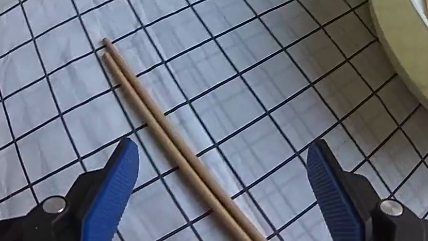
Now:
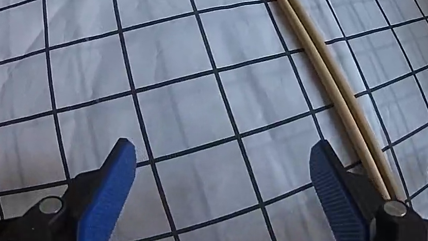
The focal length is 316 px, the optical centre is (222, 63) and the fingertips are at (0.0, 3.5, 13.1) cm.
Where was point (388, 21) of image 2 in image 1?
[236, 69]
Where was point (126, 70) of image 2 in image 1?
[23, 170]
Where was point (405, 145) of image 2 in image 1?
[264, 185]
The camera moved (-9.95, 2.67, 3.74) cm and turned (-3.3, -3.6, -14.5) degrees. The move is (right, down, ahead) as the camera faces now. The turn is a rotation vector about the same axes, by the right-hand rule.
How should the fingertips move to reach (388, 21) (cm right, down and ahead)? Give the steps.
Match in image 1: (236, 69)
Lens distortion: too large to triangulate
Depth by eye ≈ 21.7 cm
Right of the camera ≈ 12.6 cm
Down from the camera ≈ -3.2 cm
Offset = (right, down, depth) - fingertips = (12.6, -3.2, 21.7) - (0.0, 3.5, 13.1) = (12.6, -6.7, 8.6) cm
Between the fingers? no
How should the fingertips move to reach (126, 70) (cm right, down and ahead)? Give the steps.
Match in image 1: (23, 170)
Lens distortion: too large to triangulate
Depth by eye ≈ 17.1 cm
Right of the camera ≈ -5.4 cm
Down from the camera ≈ 0.4 cm
Offset = (right, down, depth) - fingertips = (-5.4, 0.4, 17.1) - (0.0, 3.5, 13.1) = (-5.4, -3.1, 4.0) cm
Between the fingers? no
